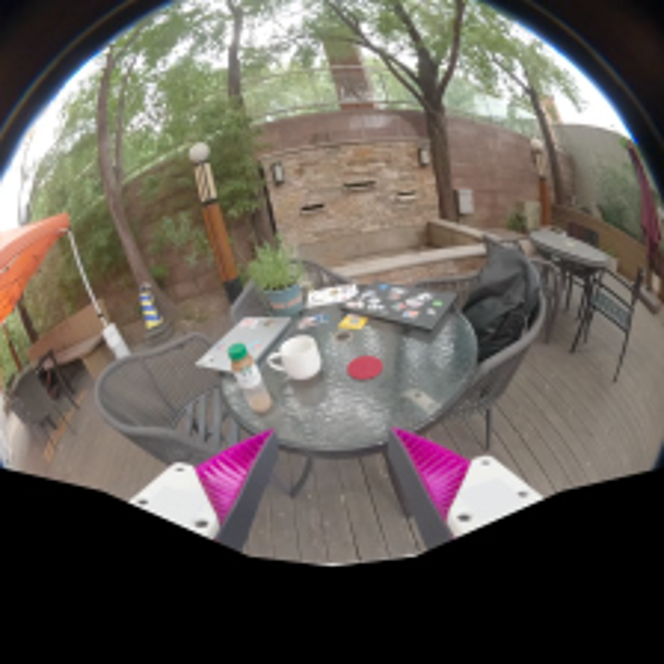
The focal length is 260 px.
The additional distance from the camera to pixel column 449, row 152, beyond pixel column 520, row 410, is 1.99 m.
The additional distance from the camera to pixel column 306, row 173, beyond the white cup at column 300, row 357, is 2.62 m.
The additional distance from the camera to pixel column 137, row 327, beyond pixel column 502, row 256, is 2.62 m.
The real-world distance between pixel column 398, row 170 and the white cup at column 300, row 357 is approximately 3.93 m.
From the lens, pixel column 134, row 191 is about 2.38 m away.
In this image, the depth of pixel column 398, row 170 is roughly 3.39 m.
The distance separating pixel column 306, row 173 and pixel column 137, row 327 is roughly 3.62 m.
